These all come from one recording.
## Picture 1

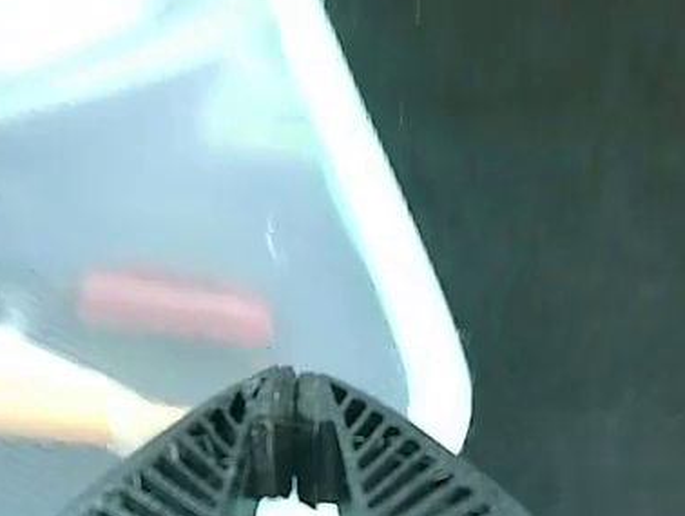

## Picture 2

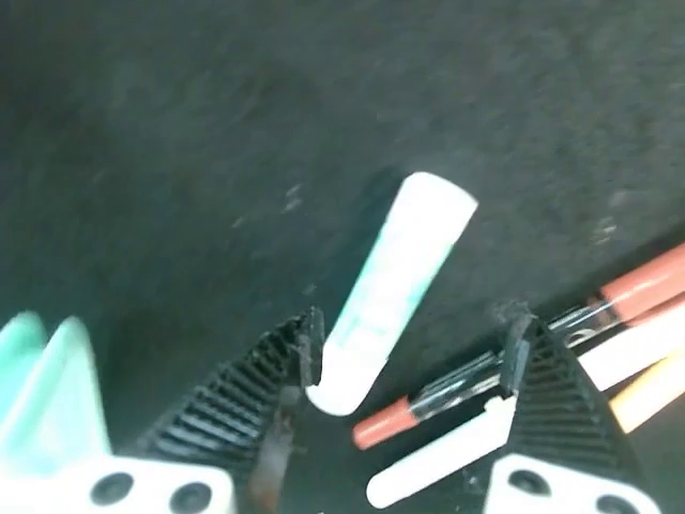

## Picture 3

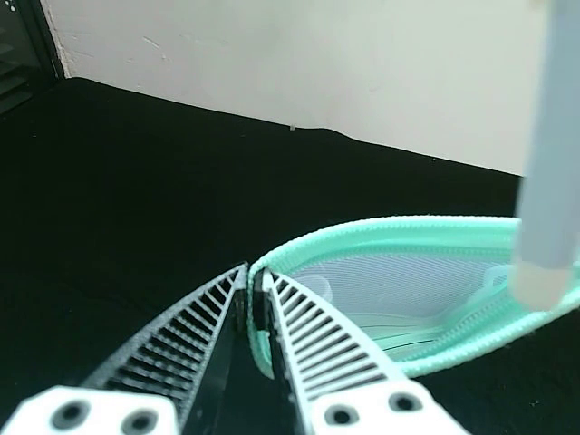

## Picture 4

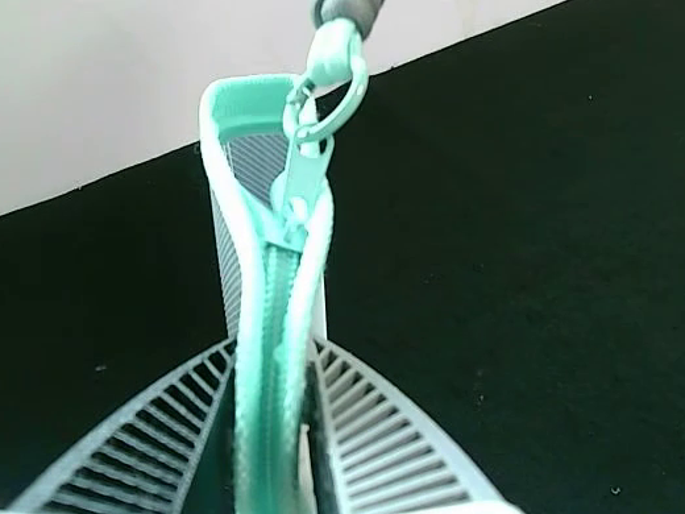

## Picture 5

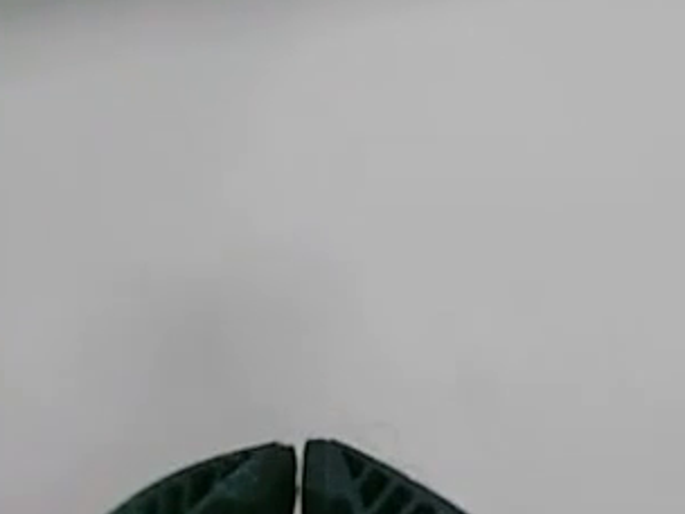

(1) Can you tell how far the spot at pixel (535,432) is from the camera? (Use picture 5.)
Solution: 25.5 centimeters
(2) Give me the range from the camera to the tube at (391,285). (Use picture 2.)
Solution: 15.4 centimeters
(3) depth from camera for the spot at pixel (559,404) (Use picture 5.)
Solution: 25.5 centimeters
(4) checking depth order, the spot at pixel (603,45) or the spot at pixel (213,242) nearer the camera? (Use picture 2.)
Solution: The spot at pixel (603,45)
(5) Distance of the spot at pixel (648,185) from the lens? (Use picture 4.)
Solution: 43.4 centimeters
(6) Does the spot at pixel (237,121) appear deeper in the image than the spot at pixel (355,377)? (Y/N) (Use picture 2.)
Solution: N
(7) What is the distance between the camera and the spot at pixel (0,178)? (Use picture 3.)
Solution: 49.9 centimeters
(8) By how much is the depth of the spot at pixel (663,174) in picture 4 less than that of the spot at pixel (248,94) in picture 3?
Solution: 20.8 centimeters
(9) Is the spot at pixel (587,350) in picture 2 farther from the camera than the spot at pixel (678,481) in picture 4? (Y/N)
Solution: N
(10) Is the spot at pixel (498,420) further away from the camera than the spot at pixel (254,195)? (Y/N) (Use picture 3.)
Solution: N
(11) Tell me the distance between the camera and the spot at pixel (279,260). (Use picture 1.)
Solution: 19.2 centimeters
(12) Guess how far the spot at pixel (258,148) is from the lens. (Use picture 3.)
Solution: 57.8 centimeters
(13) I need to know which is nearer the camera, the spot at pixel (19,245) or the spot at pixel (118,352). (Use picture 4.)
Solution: The spot at pixel (118,352)
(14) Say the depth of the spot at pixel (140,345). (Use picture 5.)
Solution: 25.4 centimeters
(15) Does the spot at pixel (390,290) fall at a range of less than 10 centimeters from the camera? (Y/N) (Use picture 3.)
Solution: N
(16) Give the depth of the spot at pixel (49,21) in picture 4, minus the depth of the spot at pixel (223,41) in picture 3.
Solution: -19.5 centimeters
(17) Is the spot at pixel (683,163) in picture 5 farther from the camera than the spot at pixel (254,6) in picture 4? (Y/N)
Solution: N
